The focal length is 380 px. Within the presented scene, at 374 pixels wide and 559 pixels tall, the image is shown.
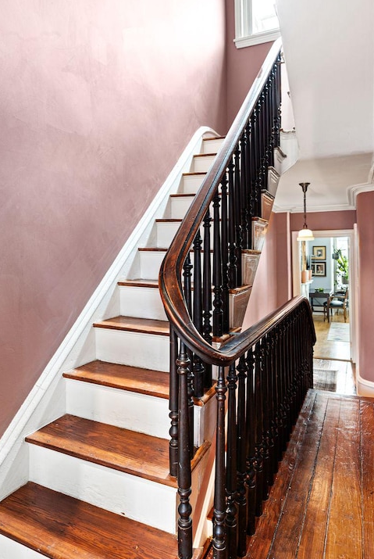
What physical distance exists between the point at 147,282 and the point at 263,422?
43.3 inches

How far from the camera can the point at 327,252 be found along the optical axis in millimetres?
12222

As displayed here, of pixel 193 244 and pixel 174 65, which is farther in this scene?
pixel 174 65

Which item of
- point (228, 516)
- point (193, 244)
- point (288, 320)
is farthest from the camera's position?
point (288, 320)

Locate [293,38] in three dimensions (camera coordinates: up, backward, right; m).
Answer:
(1.37, -2.09, 0.60)

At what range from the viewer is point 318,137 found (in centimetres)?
305

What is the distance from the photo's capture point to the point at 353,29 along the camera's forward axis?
2.00 metres

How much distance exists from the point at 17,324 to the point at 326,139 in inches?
105

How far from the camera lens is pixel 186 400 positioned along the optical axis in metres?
1.34

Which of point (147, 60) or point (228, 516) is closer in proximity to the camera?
point (228, 516)

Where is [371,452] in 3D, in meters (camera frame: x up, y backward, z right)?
(-0.99, -2.36, 1.06)

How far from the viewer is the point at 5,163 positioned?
168 centimetres

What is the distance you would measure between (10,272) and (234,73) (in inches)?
153

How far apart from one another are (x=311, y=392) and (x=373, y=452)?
981mm

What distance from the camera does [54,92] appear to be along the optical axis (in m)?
1.94

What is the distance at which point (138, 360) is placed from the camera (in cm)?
216

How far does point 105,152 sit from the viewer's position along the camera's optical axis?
238cm

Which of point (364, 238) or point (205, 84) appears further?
point (364, 238)

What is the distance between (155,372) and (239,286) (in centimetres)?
66

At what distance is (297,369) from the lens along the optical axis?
2.77 meters

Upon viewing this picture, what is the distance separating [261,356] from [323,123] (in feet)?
6.63

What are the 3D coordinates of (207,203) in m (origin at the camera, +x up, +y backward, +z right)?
(0.35, -1.72, 0.09)

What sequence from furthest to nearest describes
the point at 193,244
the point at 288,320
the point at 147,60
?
the point at 147,60 → the point at 288,320 → the point at 193,244
